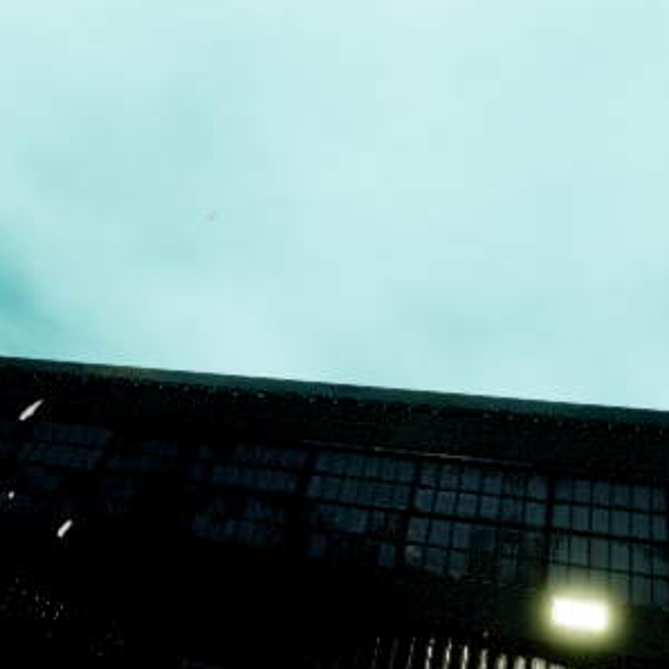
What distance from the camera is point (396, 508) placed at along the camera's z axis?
768cm

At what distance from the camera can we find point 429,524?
748cm

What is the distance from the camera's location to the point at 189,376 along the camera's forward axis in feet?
29.9

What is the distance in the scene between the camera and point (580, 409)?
25.8 feet

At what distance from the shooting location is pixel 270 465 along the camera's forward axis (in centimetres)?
831

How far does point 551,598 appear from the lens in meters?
6.58

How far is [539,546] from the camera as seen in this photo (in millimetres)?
7126
